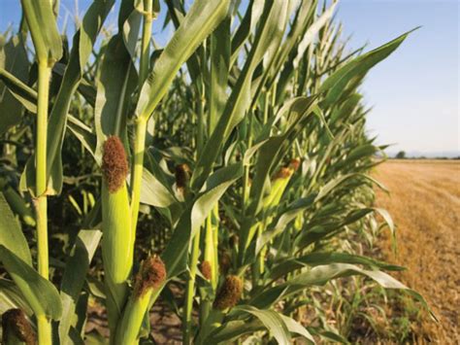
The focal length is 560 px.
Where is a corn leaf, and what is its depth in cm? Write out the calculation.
Location: (357, 68)
Endpoints: (320, 91), (416, 28)
Apparent span = √((416 − 320)² + (91 − 28)²) = 115 px
True span ≈ 26.2 cm
Depth = focal length × true span ÷ apparent span = 560 × 26.2 ÷ 115 = 127.6 cm
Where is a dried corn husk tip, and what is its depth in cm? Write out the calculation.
Location: (114, 163)
Endpoints: (113, 136), (115, 191)
Apparent span = √((115 − 113)² + (191 − 136)²) = 55 px
True span ≈ 9.7 cm
Depth = focal length × true span ÷ apparent span = 560 × 9.7 ÷ 55 = 98.8 cm
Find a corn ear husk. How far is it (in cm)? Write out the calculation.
Location: (115, 249)
Endpoints: (114, 328), (117, 190)
Apparent span = √((117 − 114)² + (328 − 190)²) = 138 px
True span ≈ 25.4 cm
Depth = focal length × true span ÷ apparent span = 560 × 25.4 ÷ 138 = 103.1 cm
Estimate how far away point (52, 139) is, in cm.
102.2
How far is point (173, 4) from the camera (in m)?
1.257
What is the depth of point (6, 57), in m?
1.104
